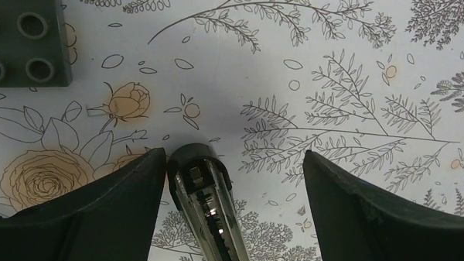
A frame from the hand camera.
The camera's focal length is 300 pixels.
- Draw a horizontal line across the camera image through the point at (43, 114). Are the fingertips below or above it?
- below
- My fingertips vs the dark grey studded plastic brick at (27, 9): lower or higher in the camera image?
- lower
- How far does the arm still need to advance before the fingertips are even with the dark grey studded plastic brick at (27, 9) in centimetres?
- 1.7 centimeters
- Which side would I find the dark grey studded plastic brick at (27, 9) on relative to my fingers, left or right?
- left
